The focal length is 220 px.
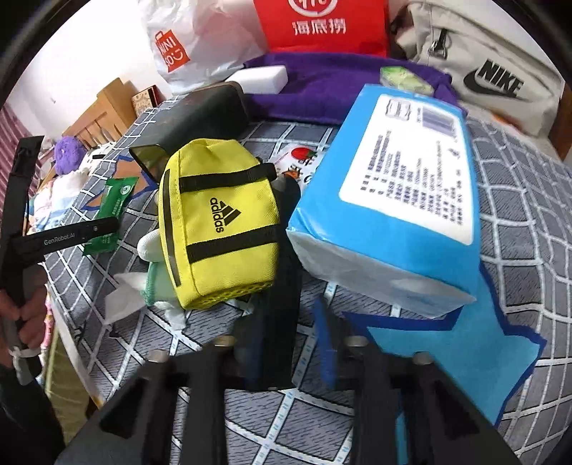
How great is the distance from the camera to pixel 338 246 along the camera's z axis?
0.083m

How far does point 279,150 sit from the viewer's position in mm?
200

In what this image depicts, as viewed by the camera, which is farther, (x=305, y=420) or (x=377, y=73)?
(x=377, y=73)

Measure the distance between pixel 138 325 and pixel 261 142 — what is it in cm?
20.9

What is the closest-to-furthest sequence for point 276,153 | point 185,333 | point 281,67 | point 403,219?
point 403,219, point 185,333, point 276,153, point 281,67

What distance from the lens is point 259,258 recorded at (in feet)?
0.384

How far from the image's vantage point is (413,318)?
0.110 meters

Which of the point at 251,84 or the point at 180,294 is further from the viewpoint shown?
the point at 251,84

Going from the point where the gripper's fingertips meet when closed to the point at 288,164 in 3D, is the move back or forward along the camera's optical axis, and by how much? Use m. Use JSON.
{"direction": "forward", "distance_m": 0.041}

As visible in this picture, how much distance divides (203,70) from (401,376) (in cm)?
51.3

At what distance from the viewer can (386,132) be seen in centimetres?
10.6

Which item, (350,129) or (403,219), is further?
(350,129)

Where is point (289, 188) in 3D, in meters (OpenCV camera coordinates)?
(-0.001, -0.038, 0.148)

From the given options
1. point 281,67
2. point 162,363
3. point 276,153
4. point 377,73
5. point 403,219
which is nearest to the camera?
point 162,363

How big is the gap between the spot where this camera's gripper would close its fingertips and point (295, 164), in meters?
0.107

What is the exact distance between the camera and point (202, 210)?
12.3cm

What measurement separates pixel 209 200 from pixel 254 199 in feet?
0.092

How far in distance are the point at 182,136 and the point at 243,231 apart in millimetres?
116

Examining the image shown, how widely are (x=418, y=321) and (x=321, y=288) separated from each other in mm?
63

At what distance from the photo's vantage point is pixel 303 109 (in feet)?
0.643

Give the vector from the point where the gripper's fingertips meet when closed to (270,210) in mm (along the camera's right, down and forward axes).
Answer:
(-13, -57, 4)

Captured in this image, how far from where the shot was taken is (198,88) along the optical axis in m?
0.365

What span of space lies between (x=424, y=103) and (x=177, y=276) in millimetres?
202

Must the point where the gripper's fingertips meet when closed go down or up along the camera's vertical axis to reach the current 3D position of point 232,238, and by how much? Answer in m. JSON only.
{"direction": "up", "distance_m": 0.040}

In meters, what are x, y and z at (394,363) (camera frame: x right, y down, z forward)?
(0.038, 0.045, 0.067)

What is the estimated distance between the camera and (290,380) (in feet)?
0.341

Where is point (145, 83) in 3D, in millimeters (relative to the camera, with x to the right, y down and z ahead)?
(-570, -626, 547)
